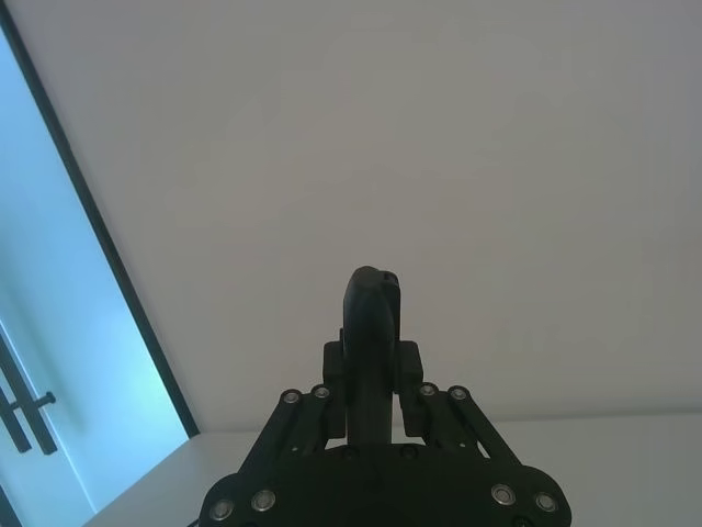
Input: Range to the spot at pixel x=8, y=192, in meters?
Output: 1.035 m
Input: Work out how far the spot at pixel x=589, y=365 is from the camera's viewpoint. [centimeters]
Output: 53.1 cm
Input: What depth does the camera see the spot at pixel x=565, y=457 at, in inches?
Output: 18.4 in
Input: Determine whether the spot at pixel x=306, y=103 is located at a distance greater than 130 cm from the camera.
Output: No
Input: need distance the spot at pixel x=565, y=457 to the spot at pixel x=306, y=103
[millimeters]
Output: 539 mm
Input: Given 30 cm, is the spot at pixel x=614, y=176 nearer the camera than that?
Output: No
